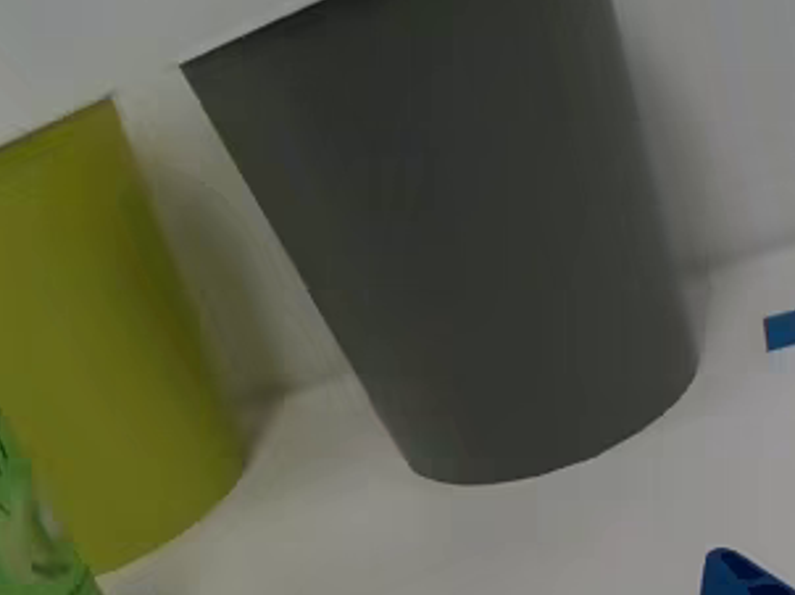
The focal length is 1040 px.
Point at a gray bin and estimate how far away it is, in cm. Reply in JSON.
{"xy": [469, 180], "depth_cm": 41.4}
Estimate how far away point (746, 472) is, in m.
0.397
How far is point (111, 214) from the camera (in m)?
0.542
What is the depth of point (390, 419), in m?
0.499
